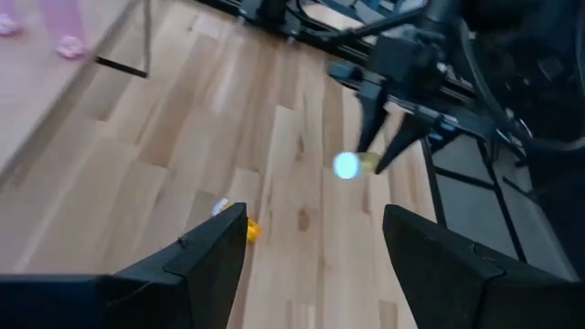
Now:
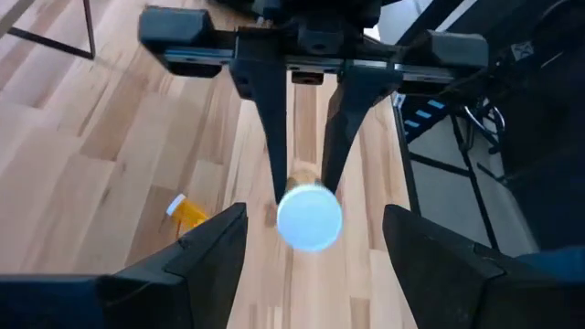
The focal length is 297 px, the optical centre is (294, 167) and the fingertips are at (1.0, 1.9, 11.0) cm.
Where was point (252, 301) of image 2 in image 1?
[288, 298]
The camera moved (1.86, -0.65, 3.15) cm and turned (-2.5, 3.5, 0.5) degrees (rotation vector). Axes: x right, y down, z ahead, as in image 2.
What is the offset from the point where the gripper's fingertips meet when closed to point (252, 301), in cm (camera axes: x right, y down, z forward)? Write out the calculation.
In image 1: (288, 298)
Lens distortion: small
Corrected for the turn = (288, 298) rotated by (2.5, -3.5, -0.5) degrees = (271, 283)
Disparity in x = 271 − 252 = 19 px
Pixels from centre = 271 − 294 = -23 px
Depth = (focal length × move right − pixels from centre × move ahead) / disparity = (297 × 1.86 − (-23) × 3.15) / 19 = (552.42 − (-72.45)) / 19 = 624.87 / 19 = 32.9 cm
Right of the camera = (x − centre x) × depth / focal length = (252 − 294) × 32.9 / 297 = -4.7 cm
Down from the camera = (y − centre y) × depth / focal length = (301 − 167) × 32.9 / 297 = 14.8 cm
From the fingertips = (right, down, depth) − fingertips = (-4.7, 14.8, 32.9) − (1.0, 1.9, 11.0) = (-5.7, 12.9, 21.9) cm
If I closed now, would that point be between the fingertips? no
